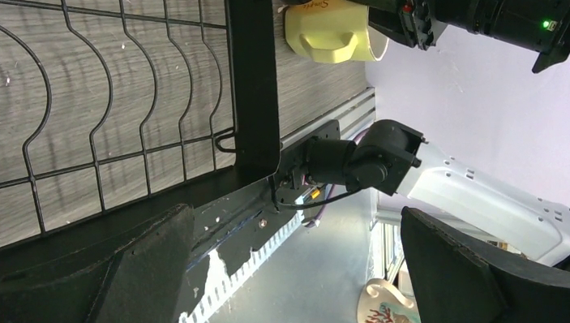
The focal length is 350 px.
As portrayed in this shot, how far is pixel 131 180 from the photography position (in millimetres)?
248

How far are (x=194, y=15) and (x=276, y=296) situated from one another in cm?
35.1

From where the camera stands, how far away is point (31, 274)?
0.260 feet

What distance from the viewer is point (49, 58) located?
201mm

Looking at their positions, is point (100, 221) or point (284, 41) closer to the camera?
point (100, 221)

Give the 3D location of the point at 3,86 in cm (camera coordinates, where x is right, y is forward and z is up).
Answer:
(-14.2, 18.4, 3.8)

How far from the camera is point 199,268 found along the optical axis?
338mm

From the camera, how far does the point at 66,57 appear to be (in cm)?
20.8

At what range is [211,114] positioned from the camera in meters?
0.310

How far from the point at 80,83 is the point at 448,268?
0.219 m

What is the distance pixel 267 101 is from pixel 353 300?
56.6 centimetres

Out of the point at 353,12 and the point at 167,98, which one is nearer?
the point at 167,98

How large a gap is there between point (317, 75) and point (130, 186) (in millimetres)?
346

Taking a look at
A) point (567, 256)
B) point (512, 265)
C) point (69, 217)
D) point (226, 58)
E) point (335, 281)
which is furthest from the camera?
point (335, 281)

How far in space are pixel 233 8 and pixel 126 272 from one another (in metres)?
0.268

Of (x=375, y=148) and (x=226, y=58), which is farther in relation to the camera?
(x=375, y=148)

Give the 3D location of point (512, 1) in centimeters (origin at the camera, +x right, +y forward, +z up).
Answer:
(18.8, 28.0, 13.2)

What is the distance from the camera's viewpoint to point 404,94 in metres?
0.702

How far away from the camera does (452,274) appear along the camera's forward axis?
0.310 feet

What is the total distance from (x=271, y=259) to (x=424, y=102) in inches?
17.81

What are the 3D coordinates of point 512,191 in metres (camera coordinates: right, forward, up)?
(0.268, 0.396, -0.036)

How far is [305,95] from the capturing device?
493 millimetres

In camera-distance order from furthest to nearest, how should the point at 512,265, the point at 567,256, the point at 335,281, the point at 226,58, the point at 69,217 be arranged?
the point at 335,281 > the point at 567,256 > the point at 226,58 > the point at 69,217 > the point at 512,265
